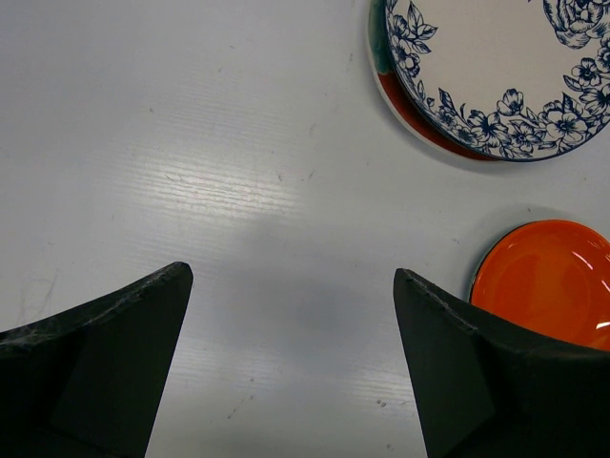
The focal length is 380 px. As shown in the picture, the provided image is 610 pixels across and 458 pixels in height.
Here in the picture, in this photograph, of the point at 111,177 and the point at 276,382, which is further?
the point at 276,382

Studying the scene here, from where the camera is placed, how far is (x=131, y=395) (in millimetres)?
102

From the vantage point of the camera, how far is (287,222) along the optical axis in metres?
0.316

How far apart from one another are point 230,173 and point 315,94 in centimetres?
9.8

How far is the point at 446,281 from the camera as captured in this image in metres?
0.334

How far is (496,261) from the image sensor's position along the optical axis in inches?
12.70

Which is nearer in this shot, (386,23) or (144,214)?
(386,23)

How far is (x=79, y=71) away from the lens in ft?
0.963

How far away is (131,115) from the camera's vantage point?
29.9cm

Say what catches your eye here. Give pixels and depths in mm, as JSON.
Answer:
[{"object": "orange plate", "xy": [553, 281], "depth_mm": 341}]

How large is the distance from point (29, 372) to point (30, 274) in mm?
285

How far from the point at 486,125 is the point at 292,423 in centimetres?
29.5

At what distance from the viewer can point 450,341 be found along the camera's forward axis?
9.0 centimetres

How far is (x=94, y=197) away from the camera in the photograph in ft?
0.976

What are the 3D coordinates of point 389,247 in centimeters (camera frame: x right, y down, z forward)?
(7.4, 1.3, 32.7)

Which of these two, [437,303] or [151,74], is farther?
[151,74]

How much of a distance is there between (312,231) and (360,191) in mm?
54

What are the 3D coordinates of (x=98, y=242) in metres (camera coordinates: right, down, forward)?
(-0.166, 0.008, 0.299)
